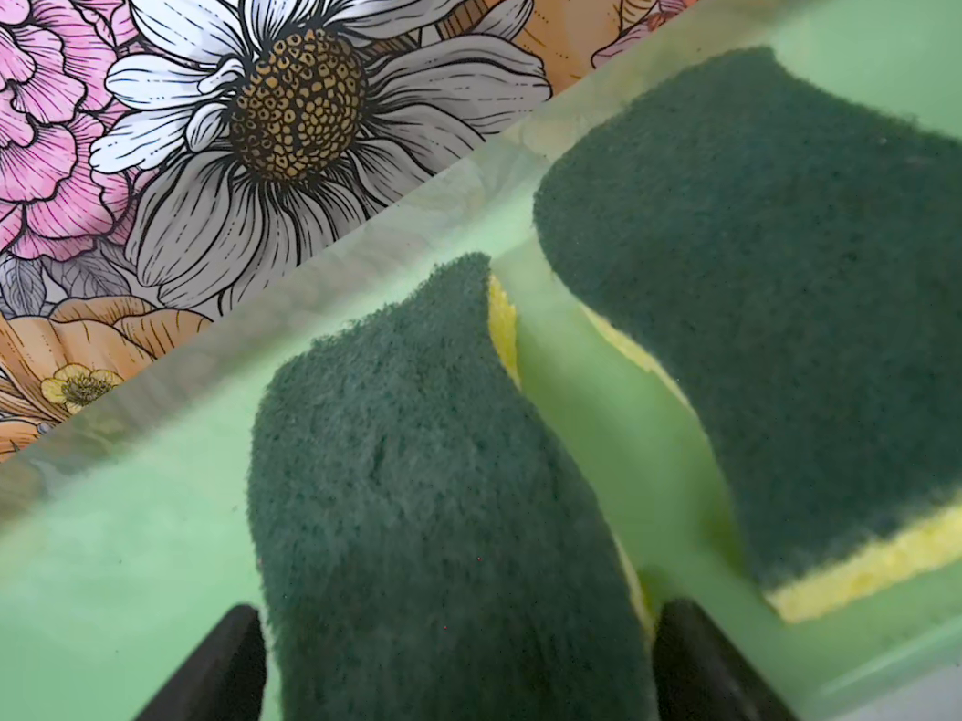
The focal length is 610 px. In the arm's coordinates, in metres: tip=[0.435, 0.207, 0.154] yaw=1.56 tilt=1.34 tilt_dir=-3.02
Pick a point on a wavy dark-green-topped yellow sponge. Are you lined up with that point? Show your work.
Wavy dark-green-topped yellow sponge: pixel (944, 359)
Spot straight below the gripper: (453, 637)
Offset right in the image ≈ 0.078 m
Offset up in the image ≈ 0.020 m
Image right, in the arm's axes = (cos(yaw), sin(yaw)) = (cos(1.56), sin(1.56)) = (0.011, 1.000)
Image up, in the arm's axes = (-sin(yaw), cos(yaw)) = (-1.000, 0.011)
Move = offset right × image right + offset up × image up = 0.078 × (0.011, 1.000) + 0.020 × (-1.000, 0.011) = (-0.019, 0.078) m
Target = tip + move = (0.435, 0.207) + (-0.019, 0.078) = (0.416, 0.285) m
Distance to move = √((-0.019)² + 0.078²) = 0.080 m
Lined up (within 0.02 m)? 0.080 ≥ 0.02, so no
